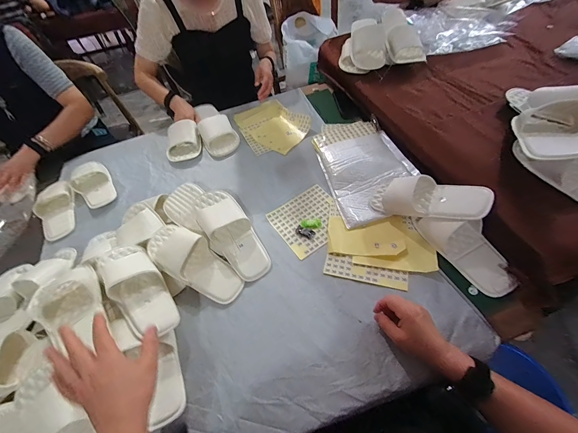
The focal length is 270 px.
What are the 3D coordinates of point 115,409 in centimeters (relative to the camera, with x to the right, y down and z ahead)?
(-19.8, 22.1, 30.5)

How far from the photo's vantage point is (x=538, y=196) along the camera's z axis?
0.499 m

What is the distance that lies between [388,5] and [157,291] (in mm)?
1362

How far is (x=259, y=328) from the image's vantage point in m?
0.512

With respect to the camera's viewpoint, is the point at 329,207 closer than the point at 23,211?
Yes

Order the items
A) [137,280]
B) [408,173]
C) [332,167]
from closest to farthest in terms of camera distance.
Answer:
1. [137,280]
2. [408,173]
3. [332,167]

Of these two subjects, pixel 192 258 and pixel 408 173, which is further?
pixel 408 173

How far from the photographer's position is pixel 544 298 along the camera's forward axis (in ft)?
1.486

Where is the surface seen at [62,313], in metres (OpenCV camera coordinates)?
(-0.416, 0.179, 0.488)

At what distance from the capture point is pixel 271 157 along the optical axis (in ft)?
2.665

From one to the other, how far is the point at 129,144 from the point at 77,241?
0.409m

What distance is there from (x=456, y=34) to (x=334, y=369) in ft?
3.253

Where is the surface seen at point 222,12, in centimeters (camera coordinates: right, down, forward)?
(-22.8, -69.6, 90.8)

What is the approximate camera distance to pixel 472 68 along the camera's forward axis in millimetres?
795

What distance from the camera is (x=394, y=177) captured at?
2.170ft

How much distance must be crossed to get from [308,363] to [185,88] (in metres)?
1.322

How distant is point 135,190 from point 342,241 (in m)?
0.624

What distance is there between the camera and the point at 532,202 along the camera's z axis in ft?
1.624

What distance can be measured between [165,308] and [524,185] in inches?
28.71

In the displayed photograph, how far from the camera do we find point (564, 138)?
48.4 centimetres

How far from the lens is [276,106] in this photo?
0.960 m

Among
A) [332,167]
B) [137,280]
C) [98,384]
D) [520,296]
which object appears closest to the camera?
[98,384]

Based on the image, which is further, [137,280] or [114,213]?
[114,213]
